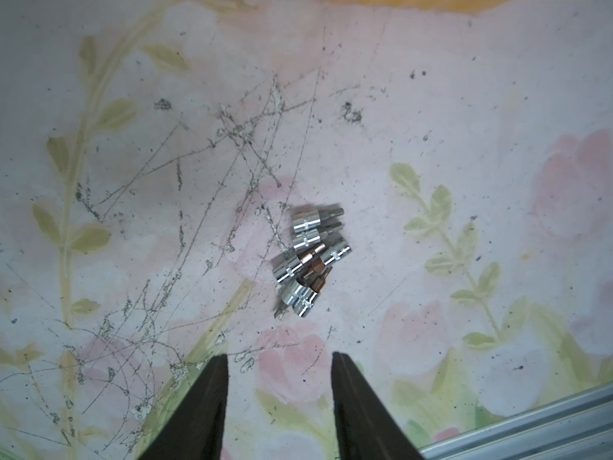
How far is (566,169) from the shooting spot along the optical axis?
0.181m

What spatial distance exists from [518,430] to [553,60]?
268 millimetres

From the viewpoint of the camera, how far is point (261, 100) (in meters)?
0.147

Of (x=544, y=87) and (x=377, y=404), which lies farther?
(x=544, y=87)

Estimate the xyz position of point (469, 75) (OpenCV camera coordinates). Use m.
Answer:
(0.093, -0.083, 0.157)

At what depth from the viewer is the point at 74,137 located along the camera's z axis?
0.139 meters

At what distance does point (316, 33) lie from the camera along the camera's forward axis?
141 mm

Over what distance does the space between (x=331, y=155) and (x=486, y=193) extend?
10.4 centimetres

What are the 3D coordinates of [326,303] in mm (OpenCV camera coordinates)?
(13, 50, 191)

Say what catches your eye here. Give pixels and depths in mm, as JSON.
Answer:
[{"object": "worktop", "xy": [474, 99], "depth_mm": 162}]

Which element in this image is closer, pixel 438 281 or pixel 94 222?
pixel 94 222

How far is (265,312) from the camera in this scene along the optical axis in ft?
0.615

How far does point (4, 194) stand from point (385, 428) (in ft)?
0.764

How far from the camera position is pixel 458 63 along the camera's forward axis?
0.507 ft

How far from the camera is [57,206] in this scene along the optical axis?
149mm

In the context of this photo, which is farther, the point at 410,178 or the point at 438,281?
the point at 438,281

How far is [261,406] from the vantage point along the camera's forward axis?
8.32 inches

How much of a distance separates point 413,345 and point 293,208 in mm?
137
